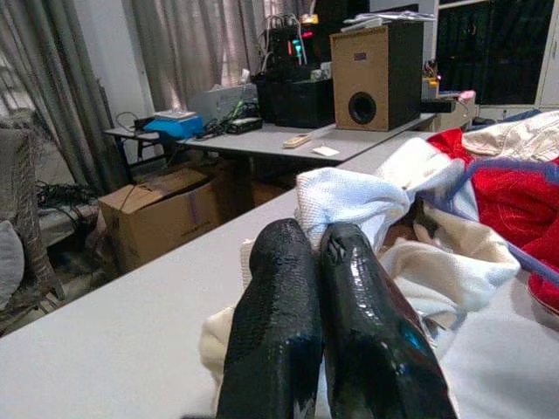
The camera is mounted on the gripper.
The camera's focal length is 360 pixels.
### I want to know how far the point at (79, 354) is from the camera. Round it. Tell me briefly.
That's 16 inches.

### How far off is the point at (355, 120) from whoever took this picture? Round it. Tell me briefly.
48 inches, roughly.

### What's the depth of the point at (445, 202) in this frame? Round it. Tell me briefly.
It's 11 inches away.

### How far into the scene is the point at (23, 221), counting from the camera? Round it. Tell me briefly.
It's 38 inches away.

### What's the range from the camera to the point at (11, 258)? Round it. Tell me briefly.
I'd estimate 37 inches.

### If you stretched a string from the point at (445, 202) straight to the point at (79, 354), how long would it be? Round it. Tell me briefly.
About 16 inches.

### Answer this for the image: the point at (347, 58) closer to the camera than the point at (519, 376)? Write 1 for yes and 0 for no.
0

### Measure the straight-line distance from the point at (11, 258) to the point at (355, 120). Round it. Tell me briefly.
Close to 43 inches.

